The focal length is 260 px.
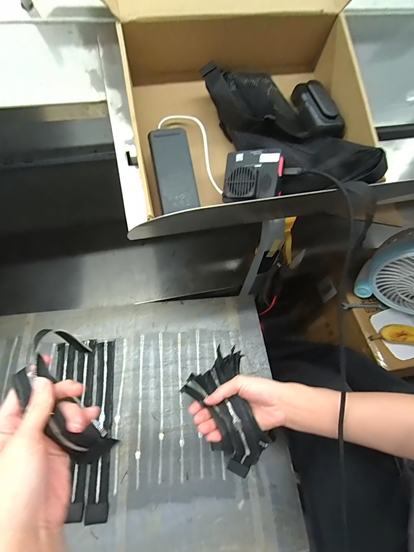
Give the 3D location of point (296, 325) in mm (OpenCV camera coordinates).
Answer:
(382, 209, 1105)

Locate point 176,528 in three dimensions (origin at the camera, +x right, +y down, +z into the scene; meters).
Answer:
(-0.050, 0.410, 0.421)

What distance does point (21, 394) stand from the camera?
24.5 cm

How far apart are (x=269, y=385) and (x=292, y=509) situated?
0.882 ft

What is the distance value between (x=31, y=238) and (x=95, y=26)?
63.4 cm

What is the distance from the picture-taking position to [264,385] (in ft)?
1.187

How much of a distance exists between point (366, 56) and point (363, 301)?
56.7 centimetres

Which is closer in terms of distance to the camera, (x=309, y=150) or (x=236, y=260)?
(x=309, y=150)

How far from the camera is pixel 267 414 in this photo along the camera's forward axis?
1.157 ft

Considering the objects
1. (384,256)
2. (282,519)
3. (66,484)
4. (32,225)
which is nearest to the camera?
(66,484)

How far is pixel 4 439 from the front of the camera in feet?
0.699

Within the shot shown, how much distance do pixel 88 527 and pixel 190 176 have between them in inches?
22.57

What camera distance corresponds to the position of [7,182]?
2.758 ft

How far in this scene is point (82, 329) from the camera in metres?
0.571

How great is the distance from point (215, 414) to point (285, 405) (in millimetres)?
96

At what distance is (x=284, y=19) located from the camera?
1.153 ft

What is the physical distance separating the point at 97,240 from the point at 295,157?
2.221 ft

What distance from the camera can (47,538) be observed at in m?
0.190

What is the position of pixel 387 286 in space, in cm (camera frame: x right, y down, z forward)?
(42.4, 2.4, 61.2)

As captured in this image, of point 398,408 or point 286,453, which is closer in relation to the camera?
point 398,408

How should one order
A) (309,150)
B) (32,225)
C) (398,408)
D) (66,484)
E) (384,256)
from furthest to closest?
(32,225) > (384,256) > (309,150) > (398,408) > (66,484)

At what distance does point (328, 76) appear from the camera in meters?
0.437

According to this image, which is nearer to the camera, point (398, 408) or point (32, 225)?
point (398, 408)
